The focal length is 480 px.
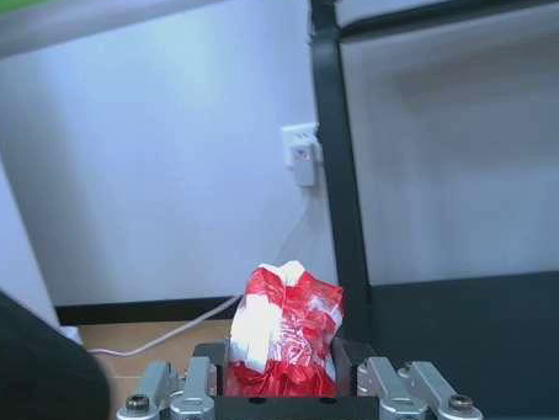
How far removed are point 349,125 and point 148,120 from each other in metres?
0.52

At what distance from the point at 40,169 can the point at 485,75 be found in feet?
3.25

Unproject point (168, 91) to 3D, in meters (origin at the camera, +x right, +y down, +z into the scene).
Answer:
(-0.236, -0.248, 1.024)

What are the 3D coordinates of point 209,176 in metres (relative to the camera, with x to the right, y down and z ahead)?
(-0.154, -0.072, 1.064)

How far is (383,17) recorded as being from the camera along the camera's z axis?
0.63 m

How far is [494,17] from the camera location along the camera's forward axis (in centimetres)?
86.4

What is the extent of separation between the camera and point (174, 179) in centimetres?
108.2

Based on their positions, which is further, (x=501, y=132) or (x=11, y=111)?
(x=11, y=111)

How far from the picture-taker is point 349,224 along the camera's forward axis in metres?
0.72

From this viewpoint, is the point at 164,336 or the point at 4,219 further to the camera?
the point at 164,336

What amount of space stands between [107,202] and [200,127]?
305 millimetres

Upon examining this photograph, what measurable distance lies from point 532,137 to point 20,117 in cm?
109.1

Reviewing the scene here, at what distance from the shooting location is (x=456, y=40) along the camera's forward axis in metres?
0.89

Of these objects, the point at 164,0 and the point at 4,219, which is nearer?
the point at 4,219

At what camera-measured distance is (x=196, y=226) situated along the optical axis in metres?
1.11

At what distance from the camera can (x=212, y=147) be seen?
3.419ft

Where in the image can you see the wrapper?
(286,320)

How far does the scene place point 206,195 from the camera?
107.8 cm
